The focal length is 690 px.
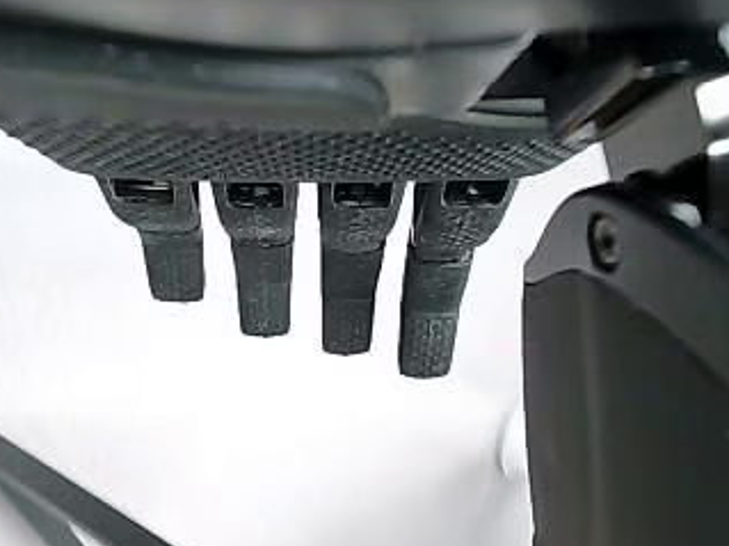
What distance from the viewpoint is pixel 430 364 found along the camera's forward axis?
0.542ft

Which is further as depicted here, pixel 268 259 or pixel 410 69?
pixel 268 259

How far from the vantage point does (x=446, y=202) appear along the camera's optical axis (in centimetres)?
11.5

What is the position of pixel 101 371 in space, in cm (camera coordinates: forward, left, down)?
(78.0, 30.8, 11.3)

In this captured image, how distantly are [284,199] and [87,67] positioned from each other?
73mm

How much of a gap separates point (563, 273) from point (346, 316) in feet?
0.28

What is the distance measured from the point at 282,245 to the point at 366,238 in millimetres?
24

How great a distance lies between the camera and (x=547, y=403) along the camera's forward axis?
0.09 meters

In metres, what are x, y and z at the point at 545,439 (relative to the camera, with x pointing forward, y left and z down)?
(0.090, -0.023, 0.022)

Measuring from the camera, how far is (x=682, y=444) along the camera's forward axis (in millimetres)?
65

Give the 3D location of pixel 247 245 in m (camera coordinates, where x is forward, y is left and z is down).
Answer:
(0.148, 0.025, -0.006)

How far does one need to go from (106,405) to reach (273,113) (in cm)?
80.7

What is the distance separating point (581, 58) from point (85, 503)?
22.89 inches

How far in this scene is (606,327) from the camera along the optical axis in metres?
0.07

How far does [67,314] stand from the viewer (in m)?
0.73

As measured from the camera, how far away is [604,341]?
0.248 ft

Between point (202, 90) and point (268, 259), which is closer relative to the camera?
point (202, 90)

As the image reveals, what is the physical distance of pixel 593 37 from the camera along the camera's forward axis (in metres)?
0.07

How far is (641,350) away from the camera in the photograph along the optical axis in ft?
0.23
